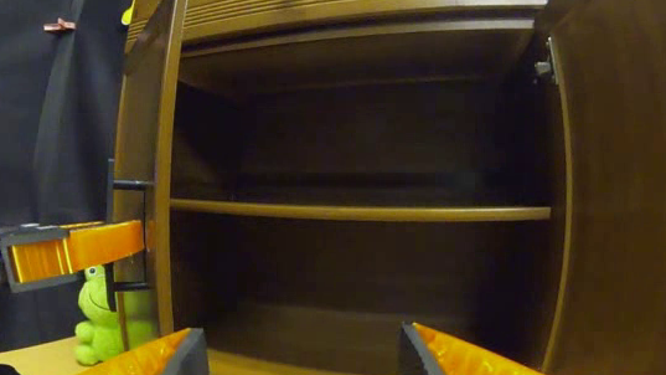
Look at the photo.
Input: Quick sanity check: point x=469, y=190 more than 300 mm out from the camera? (Y/N)
Output: Y.
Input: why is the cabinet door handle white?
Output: The handle isn't white, it's black.
Input: The shelf at pixel x=359, y=211: less than 600 mm from camera? (Y/N)
Output: Y.
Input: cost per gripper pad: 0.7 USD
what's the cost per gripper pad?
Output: It's 0.7 USD per gripper pad.
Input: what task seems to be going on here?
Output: A gripper seems to be opening or closing a wooden cabinet's door by its handle.
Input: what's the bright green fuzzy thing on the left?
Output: It looks like a plush toy frog.
